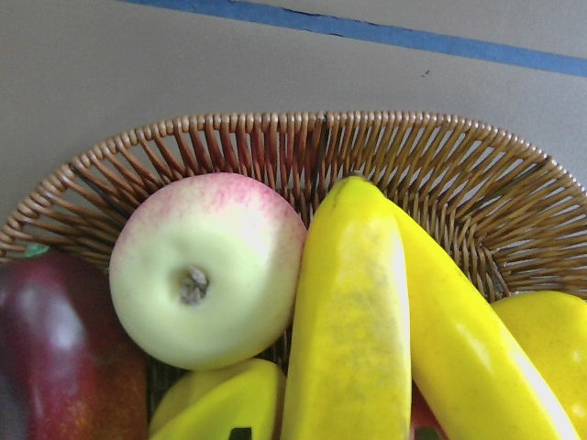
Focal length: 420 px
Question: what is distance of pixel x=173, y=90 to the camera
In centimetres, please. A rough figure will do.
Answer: Approximately 22 centimetres

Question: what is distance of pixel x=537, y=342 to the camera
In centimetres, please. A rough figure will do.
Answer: Approximately 17 centimetres

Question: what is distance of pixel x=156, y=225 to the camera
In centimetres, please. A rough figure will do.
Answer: Approximately 15 centimetres

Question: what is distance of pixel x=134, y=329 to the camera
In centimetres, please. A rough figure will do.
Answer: Approximately 15 centimetres

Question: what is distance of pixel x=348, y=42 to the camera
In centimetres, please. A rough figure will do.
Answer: Approximately 23 centimetres

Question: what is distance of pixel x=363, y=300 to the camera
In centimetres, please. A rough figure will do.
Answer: Approximately 13 centimetres

